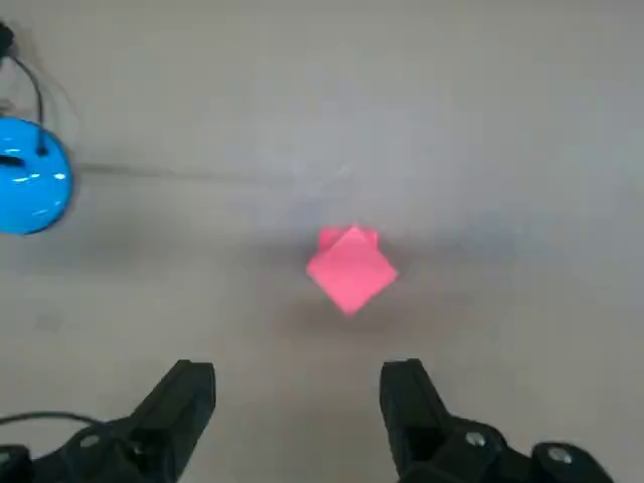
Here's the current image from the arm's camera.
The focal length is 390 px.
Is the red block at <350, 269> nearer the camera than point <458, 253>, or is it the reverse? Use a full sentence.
Of the two, the red block at <350, 269> and point <458, 253>, the one nearest the camera is the red block at <350, 269>.

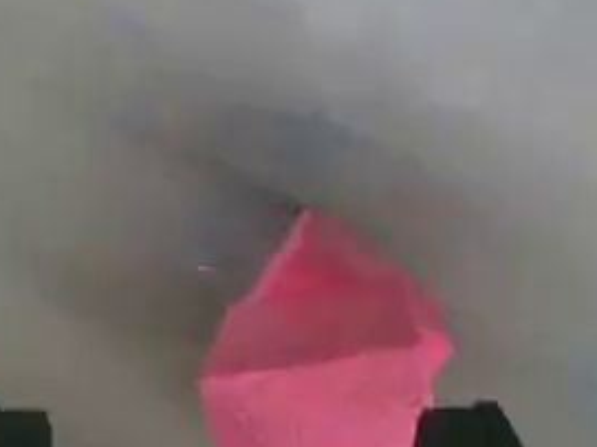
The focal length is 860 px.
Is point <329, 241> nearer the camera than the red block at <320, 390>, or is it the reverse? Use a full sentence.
Of the two, point <329, 241> and the red block at <320, 390>, the one nearest the camera is the red block at <320, 390>.

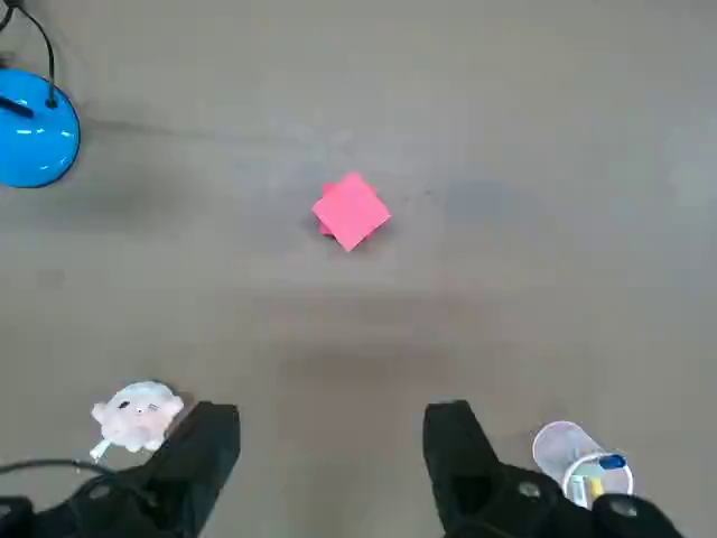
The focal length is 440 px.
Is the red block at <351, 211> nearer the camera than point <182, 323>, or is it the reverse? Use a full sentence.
Of the two, the red block at <351, 211> and point <182, 323>, the one nearest the camera is the red block at <351, 211>.

